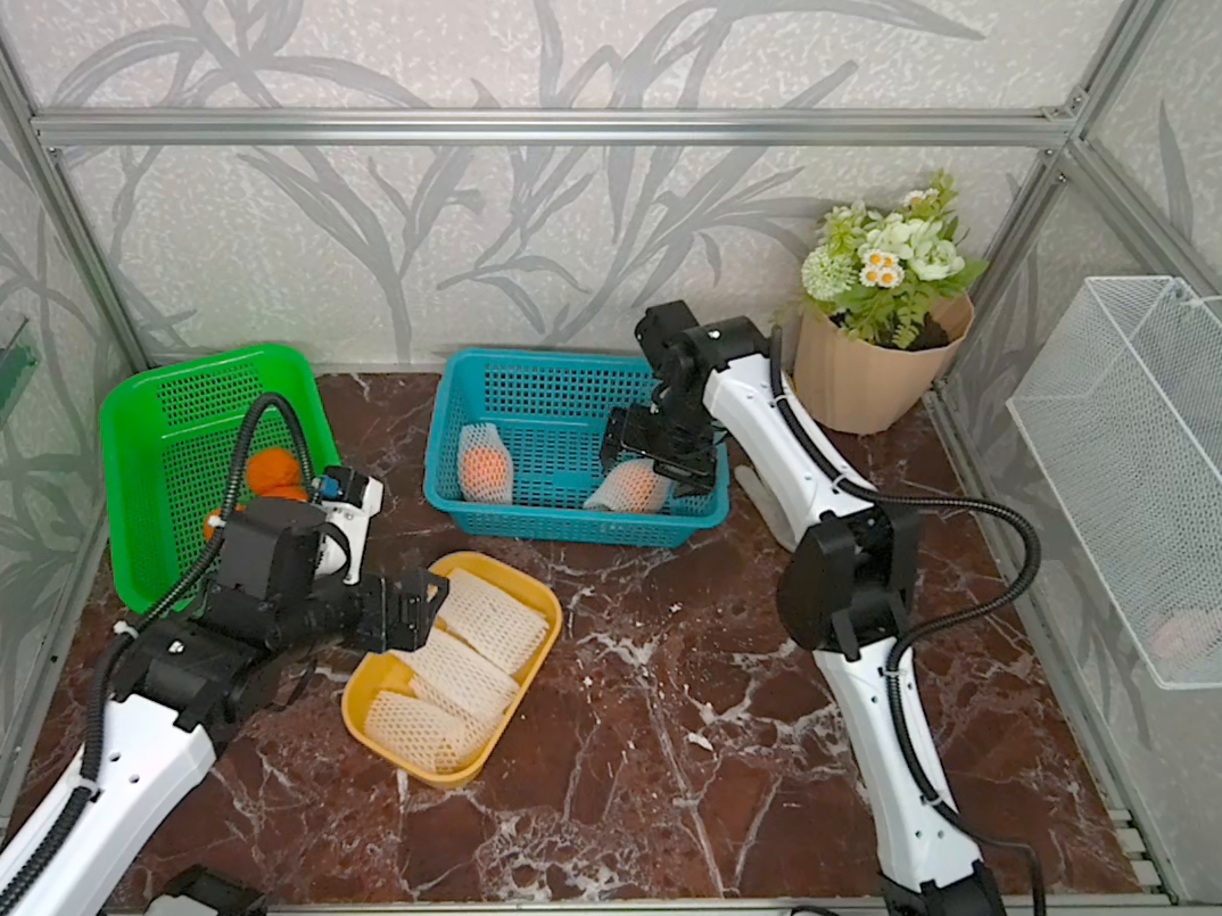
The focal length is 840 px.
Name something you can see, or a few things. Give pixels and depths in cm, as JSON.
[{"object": "netted orange large", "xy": [486, 473], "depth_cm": 102.7}, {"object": "white green artificial flowers", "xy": [891, 274], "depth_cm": 88.6}]
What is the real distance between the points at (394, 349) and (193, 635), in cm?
75.0
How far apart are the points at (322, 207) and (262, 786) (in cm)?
68.3
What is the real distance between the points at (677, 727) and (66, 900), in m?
0.620
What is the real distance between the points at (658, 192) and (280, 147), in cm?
46.7
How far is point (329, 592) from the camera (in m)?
0.647
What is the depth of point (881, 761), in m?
0.670
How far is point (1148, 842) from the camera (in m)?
0.852
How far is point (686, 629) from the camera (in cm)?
97.1
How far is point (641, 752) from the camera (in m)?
0.877
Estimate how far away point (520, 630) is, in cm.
89.0
